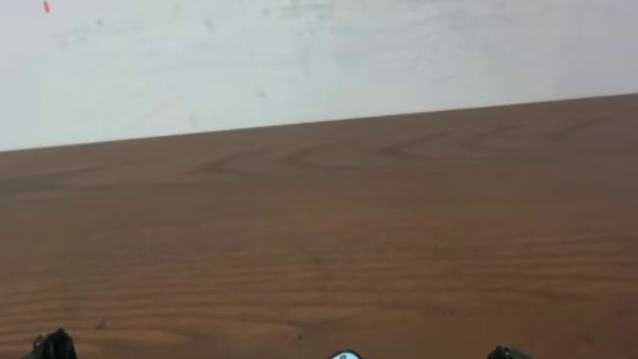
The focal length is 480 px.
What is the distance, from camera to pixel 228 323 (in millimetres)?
320

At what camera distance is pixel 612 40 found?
0.643 m

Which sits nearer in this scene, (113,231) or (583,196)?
(113,231)

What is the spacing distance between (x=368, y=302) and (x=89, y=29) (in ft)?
1.441

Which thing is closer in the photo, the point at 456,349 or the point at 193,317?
the point at 456,349

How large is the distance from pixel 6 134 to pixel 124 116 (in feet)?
0.498

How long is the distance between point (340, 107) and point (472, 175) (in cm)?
20.1

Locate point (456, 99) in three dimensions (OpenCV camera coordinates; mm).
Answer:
(179, -104, 648)

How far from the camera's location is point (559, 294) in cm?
34.4

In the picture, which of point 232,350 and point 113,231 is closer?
point 232,350

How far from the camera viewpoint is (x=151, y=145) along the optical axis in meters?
0.581

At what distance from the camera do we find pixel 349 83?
611mm

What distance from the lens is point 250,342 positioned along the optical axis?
30.5cm

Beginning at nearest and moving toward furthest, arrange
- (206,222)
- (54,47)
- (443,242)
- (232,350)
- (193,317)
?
(232,350) < (193,317) < (443,242) < (206,222) < (54,47)

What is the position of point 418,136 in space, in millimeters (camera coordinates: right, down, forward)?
(117, -51, 582)

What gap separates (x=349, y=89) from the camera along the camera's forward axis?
616mm

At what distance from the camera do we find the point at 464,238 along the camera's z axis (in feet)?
1.320

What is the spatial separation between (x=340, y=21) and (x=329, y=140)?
141 mm

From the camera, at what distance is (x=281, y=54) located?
1.903 ft

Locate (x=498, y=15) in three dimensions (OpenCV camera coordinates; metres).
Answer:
(0.215, -0.198, 0.602)

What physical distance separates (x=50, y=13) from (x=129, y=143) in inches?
6.61

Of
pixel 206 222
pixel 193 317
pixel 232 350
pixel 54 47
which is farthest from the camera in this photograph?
pixel 54 47

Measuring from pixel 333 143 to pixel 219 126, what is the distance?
0.503 ft
